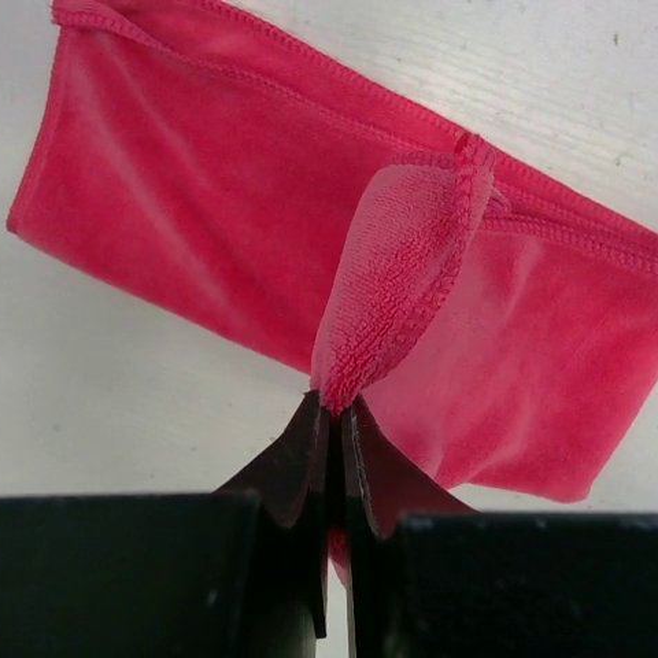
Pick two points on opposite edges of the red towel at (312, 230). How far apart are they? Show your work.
Physical span: about 33.9 cm
Edges: (51, 89), (639, 407)
Span in pixels = sqrt((639 - 51)^2 + (407 - 89)^2) = 668 px
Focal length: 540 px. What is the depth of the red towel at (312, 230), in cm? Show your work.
Depth = focal length * physical span / span in pixels = 540 * 33.9 / 668 = 27.4 cm
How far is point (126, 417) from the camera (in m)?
0.33
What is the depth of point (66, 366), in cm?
31.7
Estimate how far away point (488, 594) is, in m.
0.03
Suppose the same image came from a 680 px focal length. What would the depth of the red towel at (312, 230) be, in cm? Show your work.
Depth = focal length * physical span / span in pixels = 680 * 33.9 / 668 = 34.5 cm
